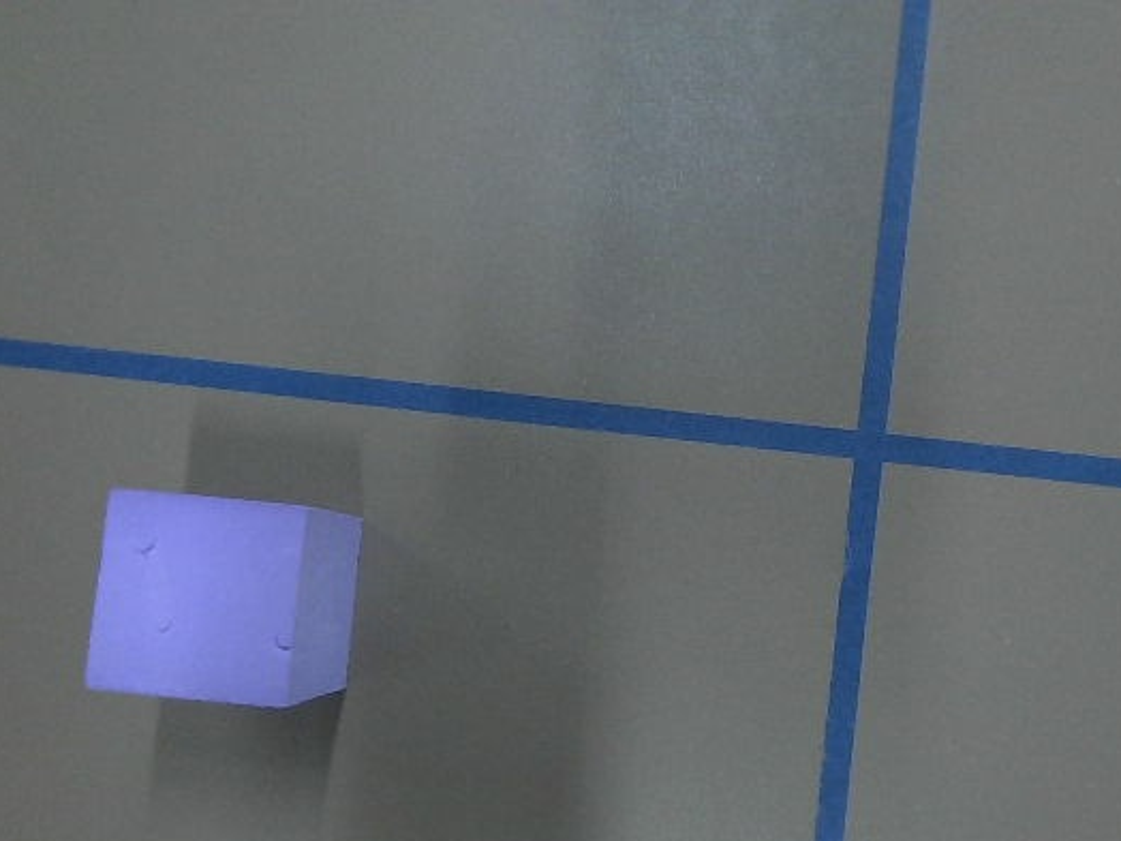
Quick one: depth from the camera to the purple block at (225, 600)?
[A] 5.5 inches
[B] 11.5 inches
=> B
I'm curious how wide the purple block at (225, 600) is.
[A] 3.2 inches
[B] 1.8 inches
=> A
